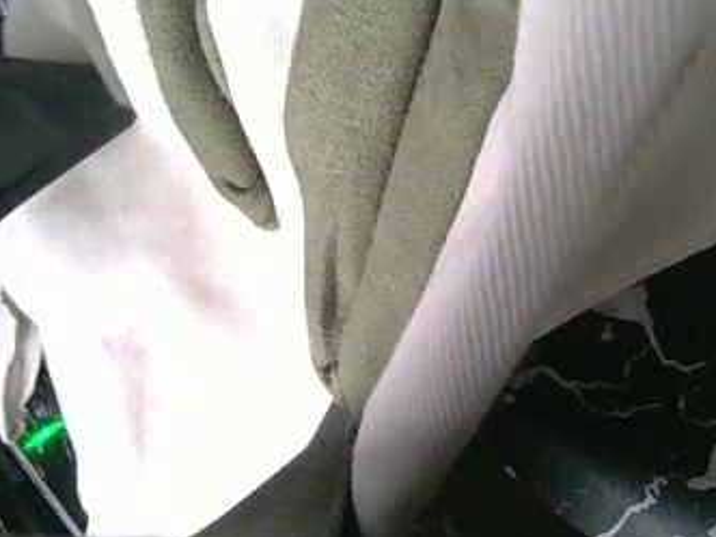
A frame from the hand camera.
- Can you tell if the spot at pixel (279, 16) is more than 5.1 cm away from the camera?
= yes
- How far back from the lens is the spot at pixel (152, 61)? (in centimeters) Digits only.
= 12.2
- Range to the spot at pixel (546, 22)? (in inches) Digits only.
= 2.6
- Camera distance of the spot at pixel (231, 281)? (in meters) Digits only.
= 0.157
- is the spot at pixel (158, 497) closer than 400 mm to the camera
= yes
